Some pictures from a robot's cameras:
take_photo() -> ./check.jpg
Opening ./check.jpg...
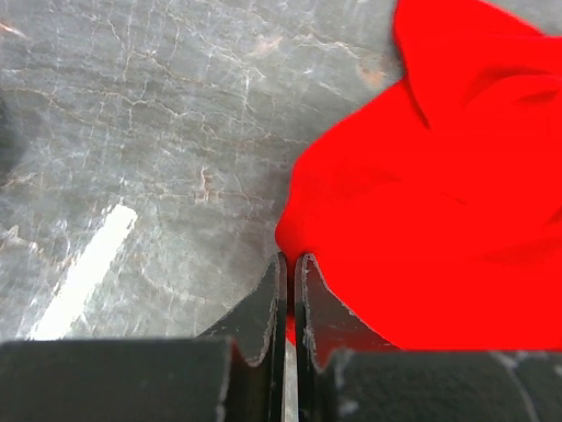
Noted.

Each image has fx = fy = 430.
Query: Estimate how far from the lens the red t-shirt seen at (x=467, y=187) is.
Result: approx. 29.9 cm
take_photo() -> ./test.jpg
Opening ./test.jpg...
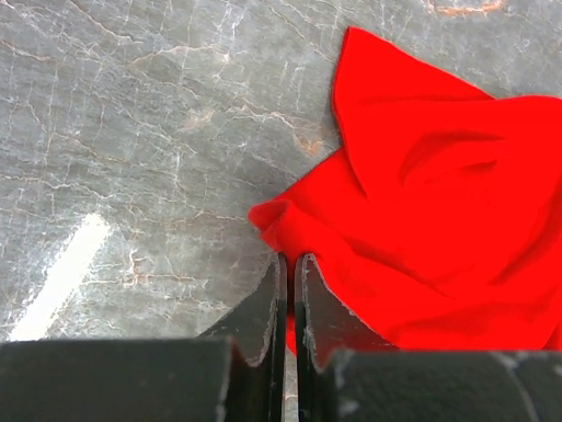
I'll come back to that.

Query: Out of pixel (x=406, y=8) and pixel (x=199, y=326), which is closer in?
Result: pixel (x=199, y=326)
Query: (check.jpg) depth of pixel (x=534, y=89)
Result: approx. 29.4 cm
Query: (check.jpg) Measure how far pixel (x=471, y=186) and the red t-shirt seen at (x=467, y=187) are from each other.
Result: approx. 0.3 cm
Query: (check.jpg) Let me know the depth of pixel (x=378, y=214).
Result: approx. 28.0 cm
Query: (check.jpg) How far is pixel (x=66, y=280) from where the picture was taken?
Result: approx. 25.2 cm
